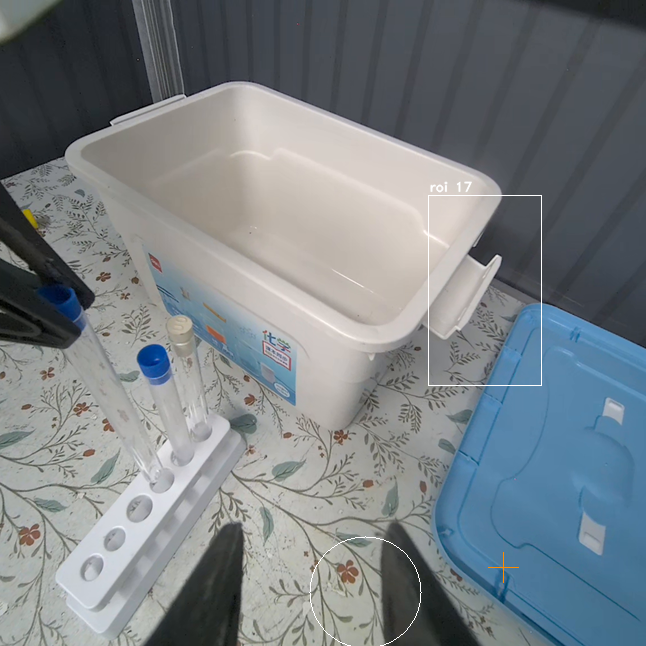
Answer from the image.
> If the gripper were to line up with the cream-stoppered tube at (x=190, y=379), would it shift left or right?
Horizontally, the cream-stoppered tube at (x=190, y=379) is offset from the gripper to the left.
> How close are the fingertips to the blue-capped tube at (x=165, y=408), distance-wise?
The blue-capped tube at (x=165, y=408) sits 16.8 cm from the gripper's fingertips.
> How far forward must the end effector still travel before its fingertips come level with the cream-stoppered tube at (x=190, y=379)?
To be level with the cream-stoppered tube at (x=190, y=379), the gripper must still advance 15.0 cm.
